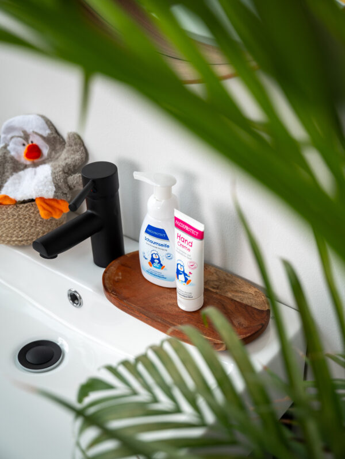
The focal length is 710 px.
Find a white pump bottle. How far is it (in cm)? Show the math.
Pixel: (158, 230)
Edges: (158, 173), (158, 284)
Size in pixels = 284 - 173 = 111 px
Physical size ~ 16.5 cm
Distance from the camera = focal length * physical size / size in pixels = 710 * 16.5 / 111 = 105.5 cm
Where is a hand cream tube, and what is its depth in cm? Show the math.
Pixel: (188, 262)
Edges: (184, 213), (191, 310)
Size in pixels = sqrt((191 - 184)**2 + (310 - 213)**2) = 97 px
Physical size ~ 13.6 cm
Distance from the camera = focal length * physical size / size in pixels = 710 * 13.6 / 97 = 99.5 cm
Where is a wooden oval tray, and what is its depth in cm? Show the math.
Pixel: (167, 308)
Edges: (103, 285), (268, 317)
Size in pixels = sqrt((268 - 103)**2 + (317 - 285)**2) = 168 px
Physical size ~ 25.2 cm
Distance from the camera = focal length * physical size / size in pixels = 710 * 25.2 / 168 = 106.5 cm
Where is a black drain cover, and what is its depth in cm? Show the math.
Pixel: (39, 355)
Edges: (18, 359), (61, 351)
Size in pixels = sqrt((61 - 18)**2 + (359 - 351)**2) = 44 px
Physical size ~ 7.0 cm
Distance from the camera = focal length * physical size / size in pixels = 710 * 7.0 / 44 = 113.0 cm
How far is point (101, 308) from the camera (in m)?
1.115
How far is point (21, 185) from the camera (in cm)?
122.1
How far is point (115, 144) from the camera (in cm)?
117.2
